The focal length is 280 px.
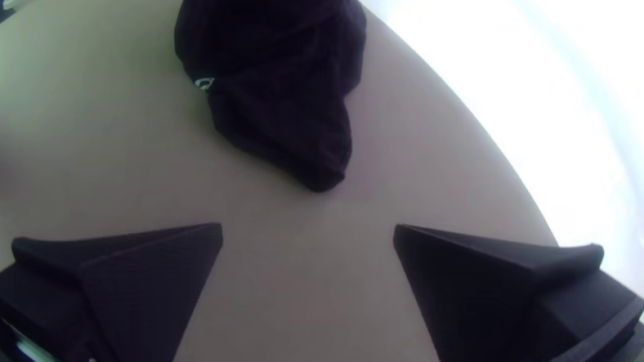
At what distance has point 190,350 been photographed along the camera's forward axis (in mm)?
159

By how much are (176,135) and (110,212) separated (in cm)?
9.0

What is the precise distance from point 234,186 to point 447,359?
0.193m

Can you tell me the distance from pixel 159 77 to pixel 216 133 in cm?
9.5

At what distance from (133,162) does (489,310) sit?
0.819 feet

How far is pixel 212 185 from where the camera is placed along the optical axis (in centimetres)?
21.4

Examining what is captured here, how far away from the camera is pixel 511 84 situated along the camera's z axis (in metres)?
0.412

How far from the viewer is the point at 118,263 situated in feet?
0.157

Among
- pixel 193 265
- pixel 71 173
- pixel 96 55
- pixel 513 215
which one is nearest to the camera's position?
pixel 193 265

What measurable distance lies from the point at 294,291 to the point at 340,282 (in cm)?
3.8

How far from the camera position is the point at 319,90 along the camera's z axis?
25.5 centimetres

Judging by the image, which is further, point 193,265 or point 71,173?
point 71,173

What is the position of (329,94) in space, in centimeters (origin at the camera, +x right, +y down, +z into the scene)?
(0.8, -8.2, 25.8)

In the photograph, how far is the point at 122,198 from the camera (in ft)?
0.604

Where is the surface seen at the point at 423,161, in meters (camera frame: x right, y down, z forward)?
(0.111, -0.020, 0.291)

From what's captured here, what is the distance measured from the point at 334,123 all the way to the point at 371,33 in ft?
0.667

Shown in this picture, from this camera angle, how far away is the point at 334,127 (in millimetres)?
255

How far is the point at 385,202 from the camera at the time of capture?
0.841 ft

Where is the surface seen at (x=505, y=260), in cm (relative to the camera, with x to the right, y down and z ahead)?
(4.1, 1.8, 5.1)

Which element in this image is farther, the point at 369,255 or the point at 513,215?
the point at 513,215

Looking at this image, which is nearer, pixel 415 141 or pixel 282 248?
pixel 282 248

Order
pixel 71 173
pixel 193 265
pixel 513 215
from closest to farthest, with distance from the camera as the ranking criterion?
pixel 193 265 → pixel 71 173 → pixel 513 215

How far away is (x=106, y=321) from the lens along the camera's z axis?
1.65 inches
